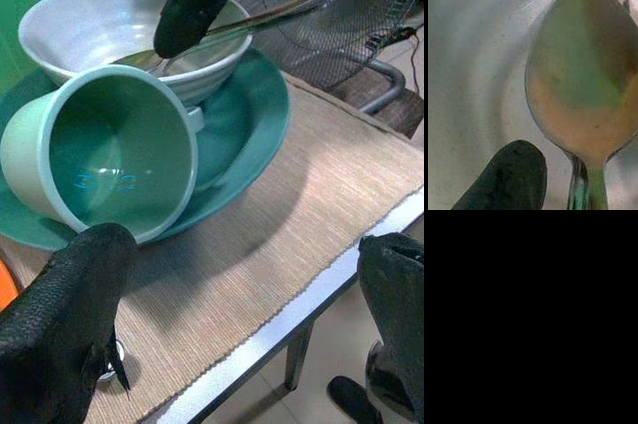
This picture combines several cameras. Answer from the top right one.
Question: Depth to the spoon at <589, 98>, please. A rough figure will do.
Answer: 115 millimeters.

Question: Given the spot at <581, 132> and the spot at <521, 179>, return the one closer to the camera.
Answer: The spot at <521, 179>.

Question: how far away is the spot at <488, 33> from the spoon at <589, 98>
A rough figure will do.
Answer: 43 millimeters.

Question: What depth would a depth sensor at the camera report for the spot at <488, 33>? A rough figure will do.
Answer: 135 millimeters.

